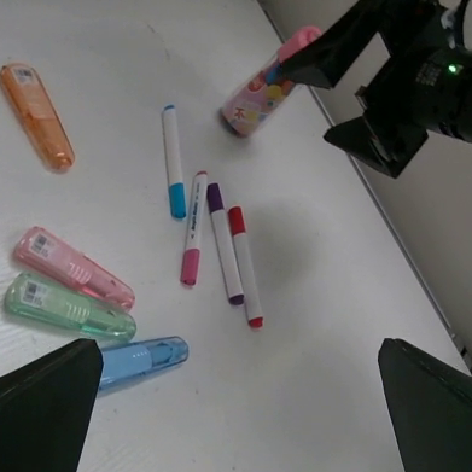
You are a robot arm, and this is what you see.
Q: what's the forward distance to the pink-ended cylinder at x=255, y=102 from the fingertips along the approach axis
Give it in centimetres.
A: 37.8
